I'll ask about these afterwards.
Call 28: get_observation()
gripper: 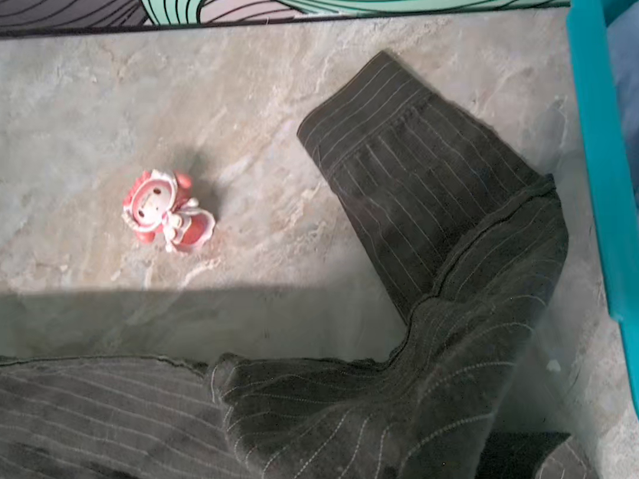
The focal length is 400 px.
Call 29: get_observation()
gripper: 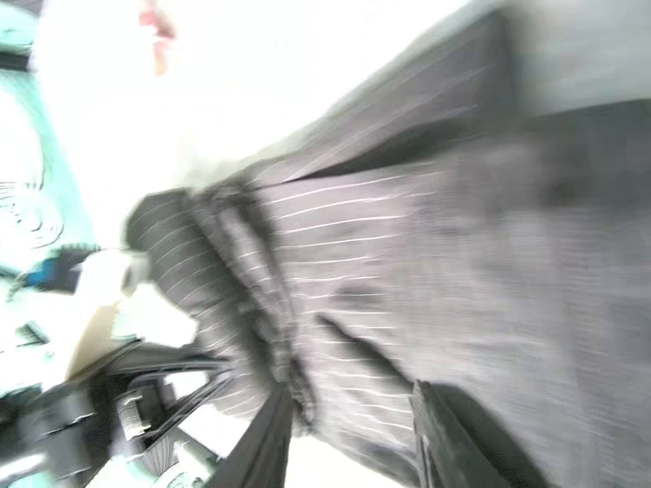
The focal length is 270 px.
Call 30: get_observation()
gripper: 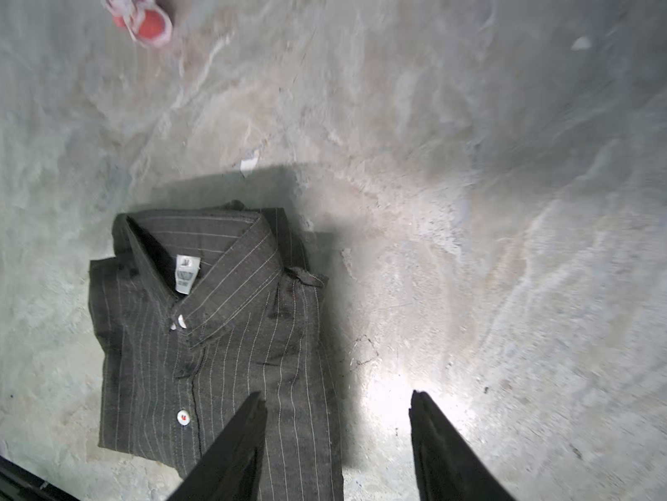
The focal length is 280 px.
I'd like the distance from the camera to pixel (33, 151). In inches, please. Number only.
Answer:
14.5
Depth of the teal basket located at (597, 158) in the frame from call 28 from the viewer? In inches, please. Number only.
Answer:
6.2
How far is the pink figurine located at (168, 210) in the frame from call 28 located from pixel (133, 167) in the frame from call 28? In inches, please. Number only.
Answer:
3.4
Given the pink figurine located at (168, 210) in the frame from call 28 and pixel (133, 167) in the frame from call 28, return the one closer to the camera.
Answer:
pink figurine located at (168, 210) in the frame from call 28
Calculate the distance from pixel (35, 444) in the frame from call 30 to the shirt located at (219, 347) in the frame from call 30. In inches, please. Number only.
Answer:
16.8
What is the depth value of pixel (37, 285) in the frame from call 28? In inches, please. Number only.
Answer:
15.4
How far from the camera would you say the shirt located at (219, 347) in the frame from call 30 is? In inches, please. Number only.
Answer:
8.4
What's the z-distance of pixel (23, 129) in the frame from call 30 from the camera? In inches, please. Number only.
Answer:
14.7
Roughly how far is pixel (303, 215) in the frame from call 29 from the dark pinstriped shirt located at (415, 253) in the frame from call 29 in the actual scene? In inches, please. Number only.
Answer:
3.4
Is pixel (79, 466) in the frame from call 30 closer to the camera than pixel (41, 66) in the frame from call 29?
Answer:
Yep.
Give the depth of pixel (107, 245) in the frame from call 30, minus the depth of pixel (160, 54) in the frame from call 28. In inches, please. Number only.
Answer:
-2.9
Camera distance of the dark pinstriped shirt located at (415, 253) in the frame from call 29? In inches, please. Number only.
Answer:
6.2
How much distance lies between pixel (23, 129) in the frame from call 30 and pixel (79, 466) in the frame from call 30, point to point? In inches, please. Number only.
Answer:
16.5
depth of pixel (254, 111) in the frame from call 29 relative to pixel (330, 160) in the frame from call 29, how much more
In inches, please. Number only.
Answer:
1.4
